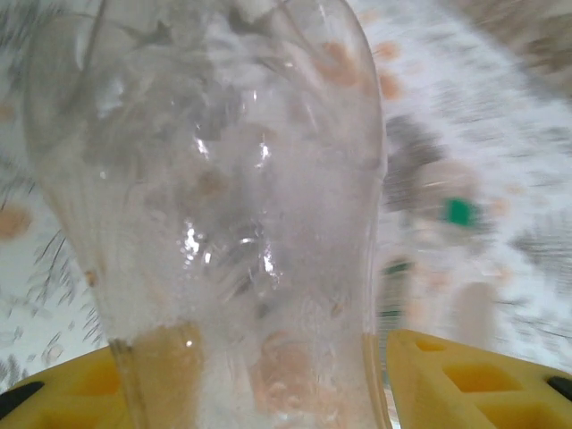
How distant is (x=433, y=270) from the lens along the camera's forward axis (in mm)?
256

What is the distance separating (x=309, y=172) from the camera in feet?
0.814

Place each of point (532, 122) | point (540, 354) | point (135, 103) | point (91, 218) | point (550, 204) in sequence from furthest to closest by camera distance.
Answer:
point (532, 122), point (550, 204), point (540, 354), point (135, 103), point (91, 218)

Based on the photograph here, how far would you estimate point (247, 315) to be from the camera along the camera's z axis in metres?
0.194

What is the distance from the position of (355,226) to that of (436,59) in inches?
7.73

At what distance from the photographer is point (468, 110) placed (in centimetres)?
31.8

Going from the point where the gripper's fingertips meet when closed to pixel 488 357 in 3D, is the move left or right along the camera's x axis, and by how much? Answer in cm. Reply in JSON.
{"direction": "right", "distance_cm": 3.9}

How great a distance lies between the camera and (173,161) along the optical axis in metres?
0.220

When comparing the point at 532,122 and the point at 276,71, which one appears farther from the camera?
the point at 532,122

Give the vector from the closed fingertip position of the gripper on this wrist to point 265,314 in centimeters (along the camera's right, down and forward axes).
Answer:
(-1.5, 2.2, 10.4)

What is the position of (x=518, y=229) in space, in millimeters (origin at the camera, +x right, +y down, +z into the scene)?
(196, 12, 294)

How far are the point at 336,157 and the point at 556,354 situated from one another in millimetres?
230

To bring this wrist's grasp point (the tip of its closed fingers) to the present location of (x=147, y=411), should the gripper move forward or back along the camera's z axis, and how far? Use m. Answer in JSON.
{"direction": "back", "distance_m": 0.036}

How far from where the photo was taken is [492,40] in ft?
1.186

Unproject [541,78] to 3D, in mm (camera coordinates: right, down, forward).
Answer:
(275, -149, 376)

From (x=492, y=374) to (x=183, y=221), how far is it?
179mm

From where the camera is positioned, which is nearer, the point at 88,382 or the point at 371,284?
the point at 88,382

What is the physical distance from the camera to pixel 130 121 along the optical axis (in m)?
0.218

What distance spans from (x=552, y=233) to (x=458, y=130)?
124 millimetres

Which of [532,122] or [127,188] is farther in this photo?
[532,122]

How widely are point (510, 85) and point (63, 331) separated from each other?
1.395ft

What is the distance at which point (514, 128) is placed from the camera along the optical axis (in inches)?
13.02

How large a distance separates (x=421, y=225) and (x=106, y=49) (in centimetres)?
25.2

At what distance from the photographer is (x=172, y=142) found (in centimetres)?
22.3

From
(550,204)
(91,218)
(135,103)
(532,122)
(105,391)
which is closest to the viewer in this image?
(105,391)

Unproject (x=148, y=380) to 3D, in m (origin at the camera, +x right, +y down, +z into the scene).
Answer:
(-0.029, 0.034, 0.071)

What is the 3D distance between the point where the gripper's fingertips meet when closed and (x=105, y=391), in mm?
47
